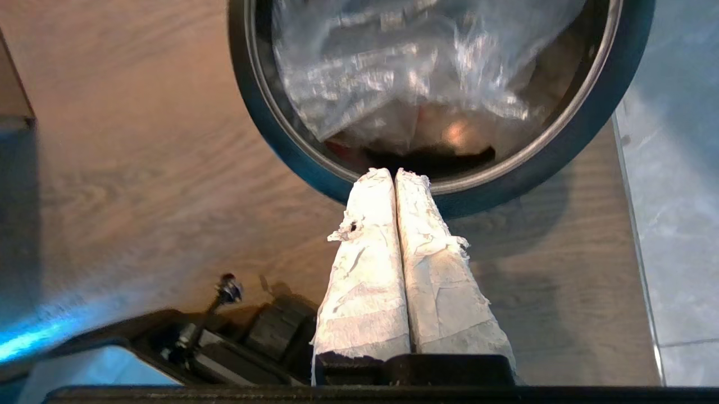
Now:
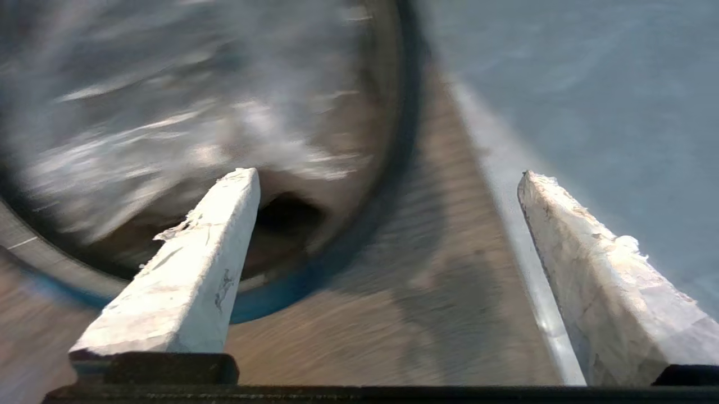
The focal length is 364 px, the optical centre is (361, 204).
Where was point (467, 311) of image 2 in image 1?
[569, 297]
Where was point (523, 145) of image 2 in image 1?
[675, 139]
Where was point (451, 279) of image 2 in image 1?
[559, 262]
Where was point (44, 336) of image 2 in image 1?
[200, 233]
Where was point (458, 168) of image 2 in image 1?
[592, 153]
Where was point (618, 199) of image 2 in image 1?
out of view
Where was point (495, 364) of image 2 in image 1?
[587, 357]
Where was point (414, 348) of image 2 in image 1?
[506, 320]
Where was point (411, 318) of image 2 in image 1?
[509, 291]
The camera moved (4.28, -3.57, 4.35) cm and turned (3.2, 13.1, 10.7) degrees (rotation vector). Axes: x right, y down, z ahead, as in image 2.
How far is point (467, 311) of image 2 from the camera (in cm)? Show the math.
Match in image 1: (569, 297)
Lens distortion: small
With the camera's turn undone = (569, 297) rotated by (-3.2, -13.1, -10.7) degrees = (486, 279)
Shift in y = 279 - 311 = -32 px
Pixels from centre = 279 - 204 = 75 px
Depth = (focal length · move down - pixels from centre · move ahead) / shift = (364 · (-3.57) - 75 · 4.35) / (-32) = (-1299.48 - 326.25) / (-32) = -1625.73 / (-32) = 50.8 cm
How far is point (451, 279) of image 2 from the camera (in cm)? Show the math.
Match in image 1: (559, 262)
Lens distortion: small
With the camera's turn undone = (559, 262) rotated by (-3.2, -13.1, -10.7) degrees = (471, 249)
Shift in y = 249 - 279 = -30 px
Pixels from centre = 249 - 204 = 45 px
Depth = (focal length · move down - pixels from centre · move ahead) / shift = (364 · (-3.57) - 45 · 4.35) / (-30) = (-1299.48 - 195.75) / (-30) = -1495.23 / (-30) = 49.8 cm
